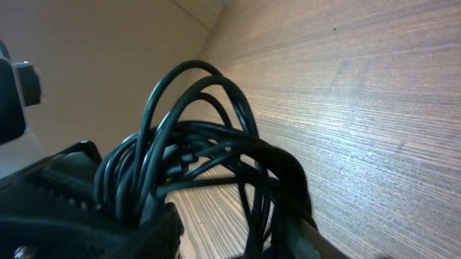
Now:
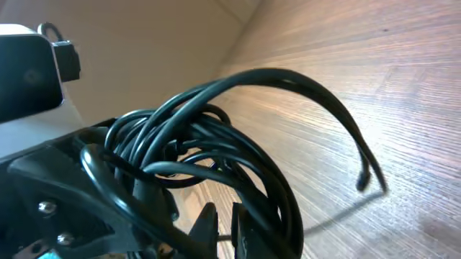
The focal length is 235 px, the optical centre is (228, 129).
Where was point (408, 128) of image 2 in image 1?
[357, 114]
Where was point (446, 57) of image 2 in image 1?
[383, 51]
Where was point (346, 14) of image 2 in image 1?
[301, 16]
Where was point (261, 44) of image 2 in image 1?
[227, 48]
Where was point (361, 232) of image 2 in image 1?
[326, 212]
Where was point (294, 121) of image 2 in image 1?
[262, 118]
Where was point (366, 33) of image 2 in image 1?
[318, 32]
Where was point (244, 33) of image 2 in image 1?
[210, 38]
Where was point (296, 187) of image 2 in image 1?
hidden
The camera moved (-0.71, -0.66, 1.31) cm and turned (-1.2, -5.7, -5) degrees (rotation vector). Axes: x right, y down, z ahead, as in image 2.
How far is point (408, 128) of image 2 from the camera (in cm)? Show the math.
In image 1: (357, 114)
Lens distortion: small
Without the rotation = (357, 114) rotated by (1.2, 5.7, 5) degrees = (391, 121)
Parallax in x = 391 - 408 = -17 px
Pixels from centre = 391 - 228 = 163 px
Depth = (focal length * move right - pixels from centre * move ahead) / parallax = (235 * (-0.71) - 163 * 1.31) / (-17) = (-166.85 - 213.53) / (-17) = -380.38 / (-17) = 22.4 cm
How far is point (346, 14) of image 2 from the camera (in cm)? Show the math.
In image 1: (301, 16)
Lens distortion: small
Without the rotation = (301, 16) rotated by (1.2, 5.7, 5) degrees = (339, 13)
Parallax in x = 339 - 346 = -7 px, too small to triangulate
Depth: about 38.3 cm
